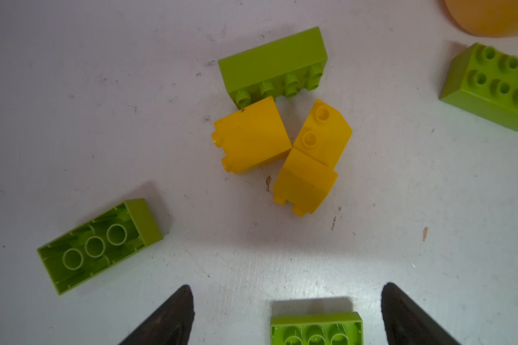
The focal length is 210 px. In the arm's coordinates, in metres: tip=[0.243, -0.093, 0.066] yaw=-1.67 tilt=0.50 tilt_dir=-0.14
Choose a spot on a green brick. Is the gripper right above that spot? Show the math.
Green brick: at (316, 338)
Spot straight below the gripper: (280, 257)
Gap right in the picture ≈ 0.025 m
Gap up in the picture ≈ -0.053 m
Picture right, in the arm's axes = (cos(yaw), sin(yaw)) = (cos(-1.67), sin(-1.67)) = (-0.099, -0.995)
Picture up, in the arm's axes = (-sin(yaw), cos(yaw)) = (0.995, -0.099)
Move = gap right × picture right + gap up × picture up = 0.025 × (-0.099, -0.995) + (-0.053) × (0.995, -0.099) = (-0.055, -0.020) m
New position = tip + move = (0.243, -0.093) + (-0.055, -0.020) = (0.188, -0.113) m
Distance to move = √((-0.055)² + (-0.020)²) = 0.059 m
Lined up (within 0.02 m)? 0.059 ≥ 0.02, so no
